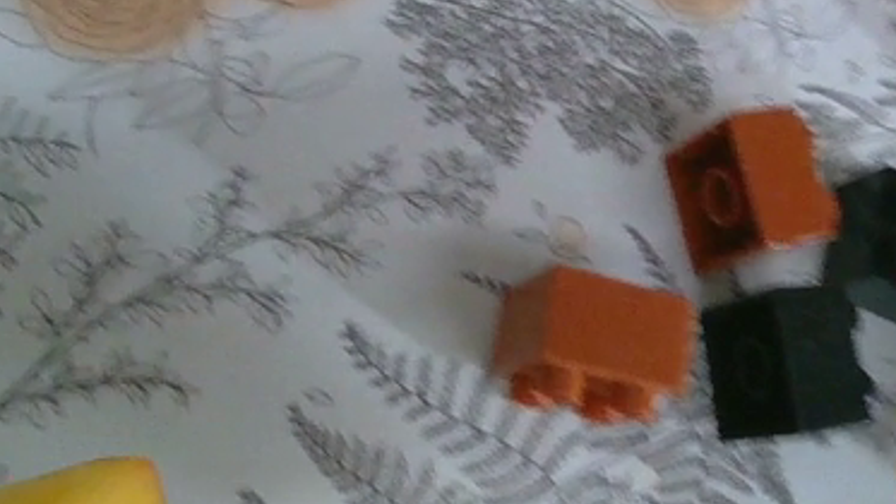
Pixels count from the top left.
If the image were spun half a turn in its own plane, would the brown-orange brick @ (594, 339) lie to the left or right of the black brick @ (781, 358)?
right

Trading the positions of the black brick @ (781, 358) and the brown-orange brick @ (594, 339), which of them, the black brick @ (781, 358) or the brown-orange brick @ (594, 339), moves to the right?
the brown-orange brick

